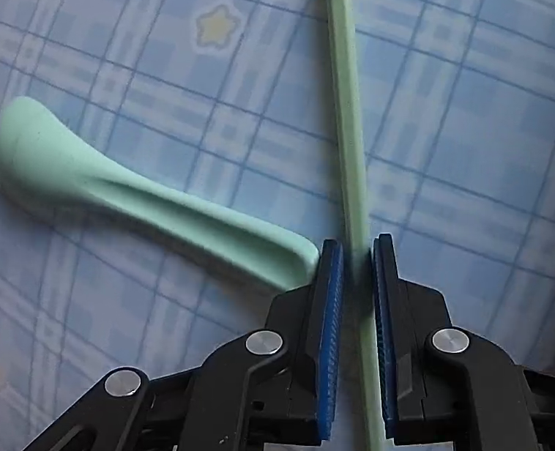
1. For the surface at (537, 146) and the surface at (389, 330), how much farther from the camera is the first? [cm] Answer in JSON.
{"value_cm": 2.6}
2. If I drew a straight line from the surface at (274, 74) to the green chopstick at (349, 100), how long would it be? [cm] Answer in JSON.
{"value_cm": 2.5}
3. Taking depth into account, what's the distance between the surface at (389, 330) and the surface at (537, 146)? [cm] Answer in JSON.
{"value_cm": 7.1}
4. I'd like to know the distance between the surface at (221, 173) and the surface at (312, 15). [cm] Answer in JSON.
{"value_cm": 5.5}
5. In terms of distance from the camera, by what margin does the surface at (162, 374) exceed the surface at (312, 15)? [cm] Answer in JSON.
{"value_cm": 2.4}
6. How far is the green chopstick at (349, 100) from me, looking through this camera? [cm] Answer in JSON.
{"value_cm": 12.2}
7. I'd like the distance from the camera to the surface at (274, 74). [cm] Answer in JSON.
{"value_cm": 13.0}
8. Report the point-to-point distance between the surface at (208, 217) and the surface at (162, 374). [cm] Answer in JSON.
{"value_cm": 6.0}
